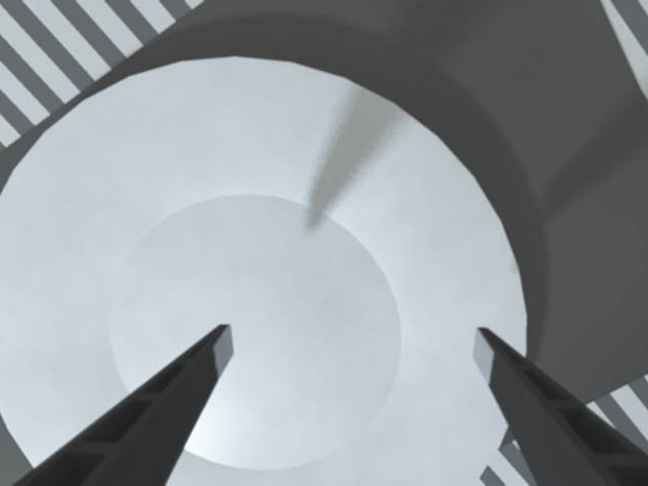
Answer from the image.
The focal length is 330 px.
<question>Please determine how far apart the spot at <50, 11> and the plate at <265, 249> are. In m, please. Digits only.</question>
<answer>0.135</answer>
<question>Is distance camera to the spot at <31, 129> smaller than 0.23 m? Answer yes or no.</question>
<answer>yes</answer>
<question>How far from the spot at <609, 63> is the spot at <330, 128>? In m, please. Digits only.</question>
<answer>0.118</answer>
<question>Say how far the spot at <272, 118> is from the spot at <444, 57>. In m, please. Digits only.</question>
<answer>0.076</answer>
